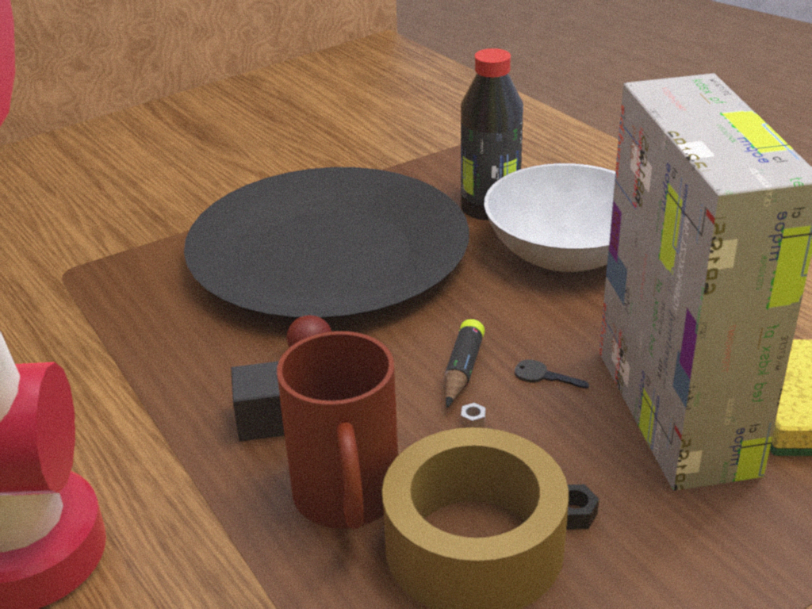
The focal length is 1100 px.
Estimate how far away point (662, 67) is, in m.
3.503
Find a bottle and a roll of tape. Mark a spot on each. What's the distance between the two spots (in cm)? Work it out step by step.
Bottle: at (489, 130), depth ≈ 93.5 cm
Roll of tape: at (475, 561), depth ≈ 60.0 cm
Gap in the image plane ≈ 29.1 cm
Depth gap = 93.5 − 60.0 = 33.5 cm
Straight-line distance = √(gap in the image plane² + depth gap²) = √(29.1² + 33.5²) = 44.4 cm
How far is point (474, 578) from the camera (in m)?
0.608
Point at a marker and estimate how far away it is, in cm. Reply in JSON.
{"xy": [462, 358], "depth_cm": 79.4}
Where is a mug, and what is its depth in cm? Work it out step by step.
Position in the image: (338, 426)
Edge pixels: (333, 331), (343, 528)
Span in the image = √((343 − 333)² + (528 − 331)²) = 197 px
Actual span ≈ 12.2 cm
Depth = focal length × actual span / span in the image = 1100 × 12.2 / 197 = 68.1 cm
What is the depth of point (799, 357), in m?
0.772
